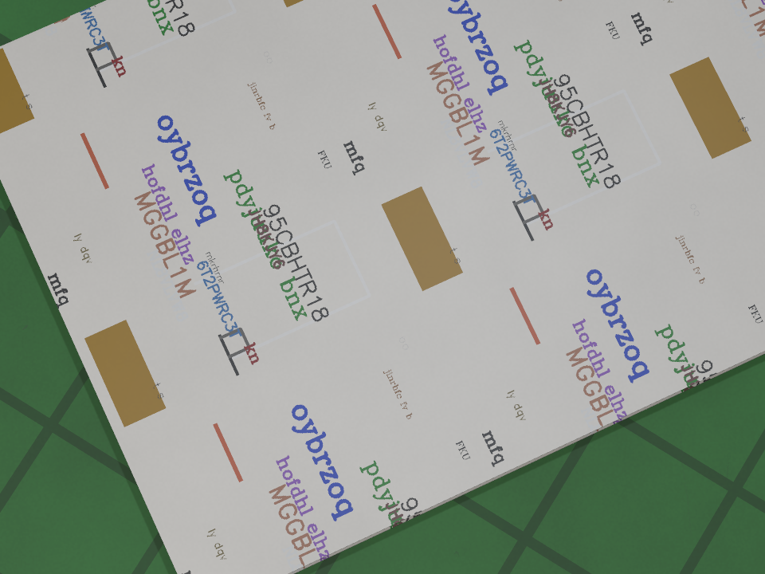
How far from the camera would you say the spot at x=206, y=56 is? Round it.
61 centimetres

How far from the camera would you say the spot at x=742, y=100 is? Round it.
61 centimetres

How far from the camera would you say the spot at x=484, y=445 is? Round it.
60 centimetres

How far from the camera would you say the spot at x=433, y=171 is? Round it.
61 centimetres

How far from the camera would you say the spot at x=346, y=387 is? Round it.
60 centimetres

